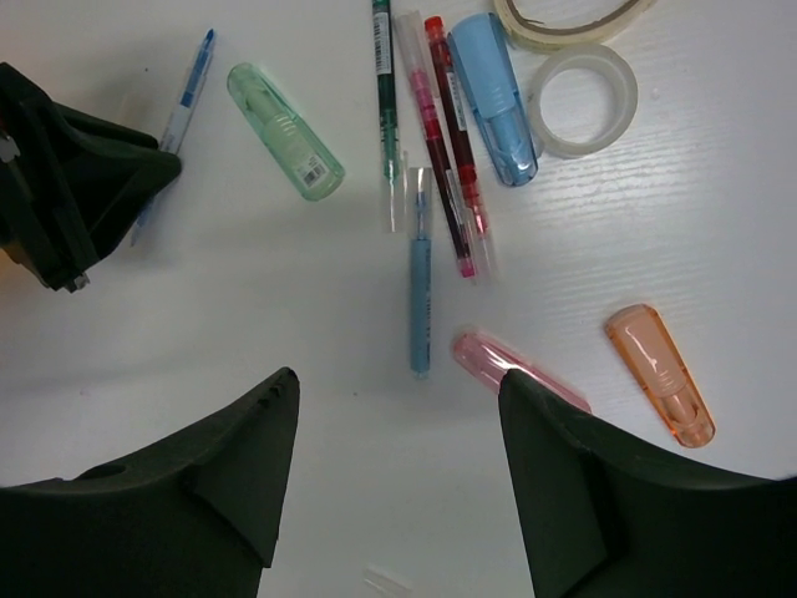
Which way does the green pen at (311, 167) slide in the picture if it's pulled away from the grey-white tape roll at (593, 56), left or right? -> left
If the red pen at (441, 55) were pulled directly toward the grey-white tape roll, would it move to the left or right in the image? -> right
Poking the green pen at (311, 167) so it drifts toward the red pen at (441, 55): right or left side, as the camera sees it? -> left
